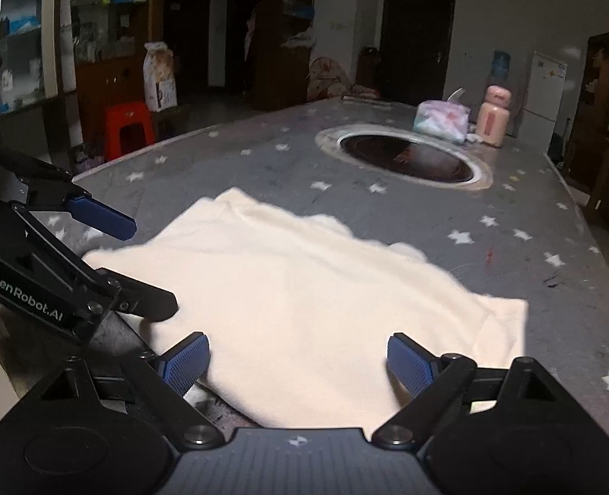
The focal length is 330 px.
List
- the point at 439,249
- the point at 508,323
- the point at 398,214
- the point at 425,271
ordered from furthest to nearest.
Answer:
the point at 398,214 → the point at 439,249 → the point at 425,271 → the point at 508,323

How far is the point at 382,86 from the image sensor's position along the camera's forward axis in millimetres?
4350

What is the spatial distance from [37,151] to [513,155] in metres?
2.16

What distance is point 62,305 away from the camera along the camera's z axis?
9.6 cm

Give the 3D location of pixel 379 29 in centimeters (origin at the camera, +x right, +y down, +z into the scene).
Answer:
(110.8, -319.8, 401.6)

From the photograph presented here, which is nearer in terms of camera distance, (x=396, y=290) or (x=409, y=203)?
(x=396, y=290)

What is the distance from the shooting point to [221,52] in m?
4.32

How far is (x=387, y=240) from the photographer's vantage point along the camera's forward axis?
0.30 metres

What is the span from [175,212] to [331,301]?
0.20m

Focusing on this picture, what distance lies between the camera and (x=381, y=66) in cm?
427.6

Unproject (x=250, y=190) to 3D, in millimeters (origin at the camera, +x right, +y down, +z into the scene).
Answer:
(-60, -63, 360)

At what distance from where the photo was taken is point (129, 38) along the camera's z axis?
1804 millimetres

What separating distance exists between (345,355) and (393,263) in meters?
0.09

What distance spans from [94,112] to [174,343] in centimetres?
217.8

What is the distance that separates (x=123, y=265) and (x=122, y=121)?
1926 mm

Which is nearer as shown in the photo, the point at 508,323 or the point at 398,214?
the point at 508,323

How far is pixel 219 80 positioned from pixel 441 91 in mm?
3311

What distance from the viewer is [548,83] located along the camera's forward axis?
294.9cm

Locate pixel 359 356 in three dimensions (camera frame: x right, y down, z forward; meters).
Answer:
(0.028, 0.055, 0.162)

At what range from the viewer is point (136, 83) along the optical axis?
6.231ft

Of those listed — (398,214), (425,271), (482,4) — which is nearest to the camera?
(425,271)

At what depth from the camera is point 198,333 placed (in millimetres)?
128

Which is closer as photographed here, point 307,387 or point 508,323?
point 307,387
